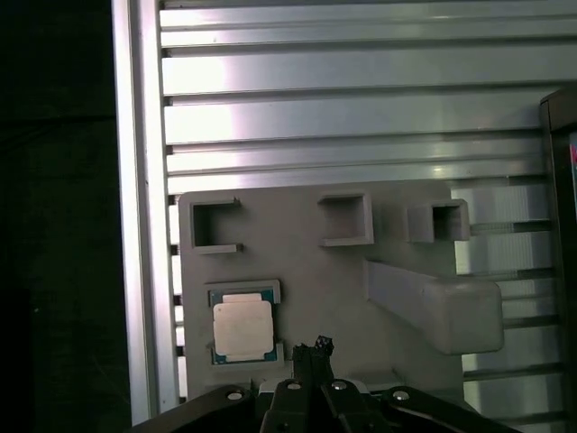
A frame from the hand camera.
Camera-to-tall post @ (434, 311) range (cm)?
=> 14.8 centimeters
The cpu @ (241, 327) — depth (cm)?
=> 26.2 centimeters
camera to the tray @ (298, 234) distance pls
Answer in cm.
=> 28.2 centimeters
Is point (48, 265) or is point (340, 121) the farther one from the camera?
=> Point (48, 265)
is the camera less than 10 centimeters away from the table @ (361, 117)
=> No
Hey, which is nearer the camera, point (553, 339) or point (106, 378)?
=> Point (553, 339)
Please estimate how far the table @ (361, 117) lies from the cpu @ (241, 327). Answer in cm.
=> 19.1 centimeters
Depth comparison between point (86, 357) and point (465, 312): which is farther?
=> Point (86, 357)
